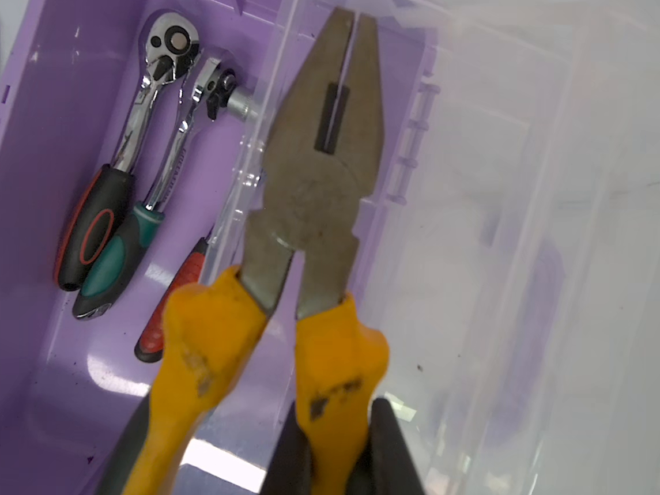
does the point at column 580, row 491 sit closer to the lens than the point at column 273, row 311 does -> No.
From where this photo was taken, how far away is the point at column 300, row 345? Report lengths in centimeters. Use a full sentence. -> From the viewpoint of this photo, the point at column 300, row 345 is 8.2 cm away.
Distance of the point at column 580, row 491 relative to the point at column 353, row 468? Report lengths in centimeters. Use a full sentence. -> The distance separating the point at column 353, row 468 and the point at column 580, row 491 is roughly 26.7 cm.
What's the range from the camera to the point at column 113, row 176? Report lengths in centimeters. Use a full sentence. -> In this image, the depth of the point at column 113, row 176 is roughly 19.8 cm.
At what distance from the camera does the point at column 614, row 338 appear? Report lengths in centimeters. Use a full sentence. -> The camera sees the point at column 614, row 338 at a depth of 25.6 cm.
